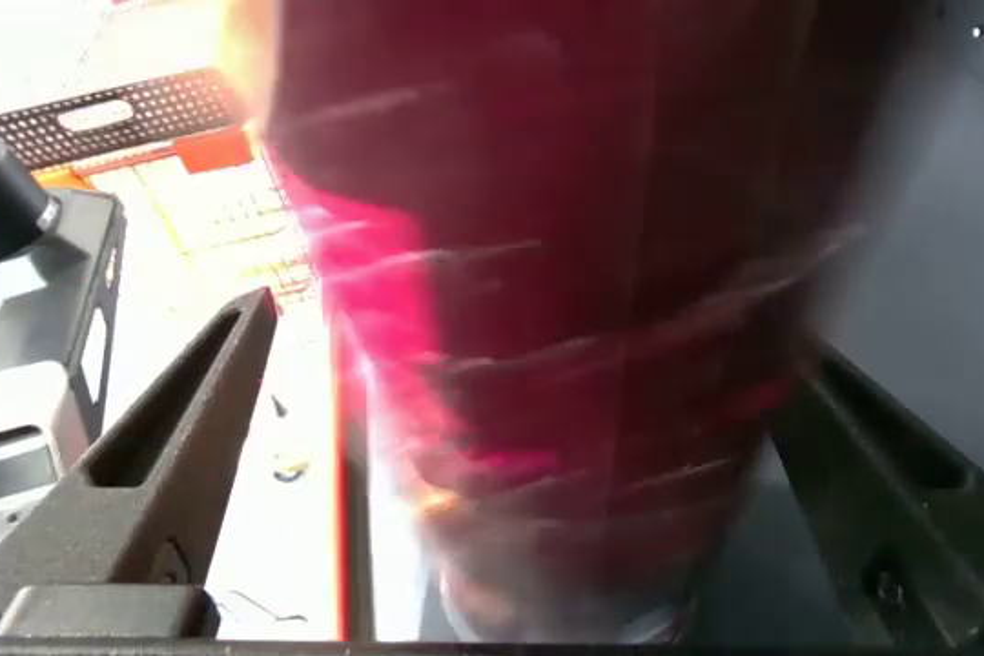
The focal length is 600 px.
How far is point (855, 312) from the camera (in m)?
0.213
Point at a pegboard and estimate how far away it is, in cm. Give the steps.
Pixel: (174, 106)
Edges: (104, 89), (118, 149)
Apparent size = √((118 - 104)² + (149 - 89)²) = 62 px
Physical size ≈ 6.1 cm
Distance = focal length · physical size / apparent size = 600 · 6.1 / 62 = 59.0 cm
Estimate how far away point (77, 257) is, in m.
0.450
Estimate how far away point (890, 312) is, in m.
0.209
